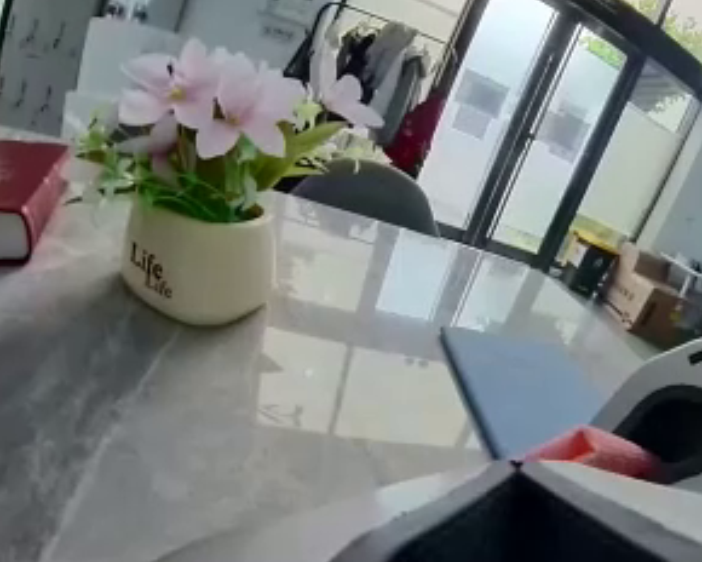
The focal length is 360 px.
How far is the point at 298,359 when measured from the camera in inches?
11.38

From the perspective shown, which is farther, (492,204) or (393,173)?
(492,204)

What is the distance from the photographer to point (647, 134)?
104.00 inches

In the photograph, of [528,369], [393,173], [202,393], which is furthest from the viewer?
[393,173]

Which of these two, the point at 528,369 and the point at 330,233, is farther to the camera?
the point at 330,233

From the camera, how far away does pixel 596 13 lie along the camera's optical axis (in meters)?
2.303

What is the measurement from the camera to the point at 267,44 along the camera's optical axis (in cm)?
262.6

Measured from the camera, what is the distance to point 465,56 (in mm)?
2747

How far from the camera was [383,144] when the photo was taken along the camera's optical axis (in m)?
2.556

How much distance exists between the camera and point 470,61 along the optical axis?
2763 millimetres

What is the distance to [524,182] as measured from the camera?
3.078 meters

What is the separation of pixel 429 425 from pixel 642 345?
10.628 feet

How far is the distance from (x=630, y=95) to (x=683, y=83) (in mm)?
680

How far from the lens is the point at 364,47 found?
2403mm

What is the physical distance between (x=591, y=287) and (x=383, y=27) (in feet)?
9.618

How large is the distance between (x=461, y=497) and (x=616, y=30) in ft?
12.879

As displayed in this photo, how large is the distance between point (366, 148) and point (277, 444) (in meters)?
2.926

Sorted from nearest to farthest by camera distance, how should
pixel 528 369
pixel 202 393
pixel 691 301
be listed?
pixel 202 393 → pixel 528 369 → pixel 691 301

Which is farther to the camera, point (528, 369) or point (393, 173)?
point (393, 173)

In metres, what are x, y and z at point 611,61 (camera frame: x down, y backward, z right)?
(-2.139, -2.497, 2.215)

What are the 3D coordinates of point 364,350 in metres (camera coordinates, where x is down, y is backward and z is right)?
(0.058, -0.316, 0.010)

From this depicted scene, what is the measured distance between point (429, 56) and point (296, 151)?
2.719 metres

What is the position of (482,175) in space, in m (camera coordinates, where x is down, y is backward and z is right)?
(-0.980, -3.119, 1.142)
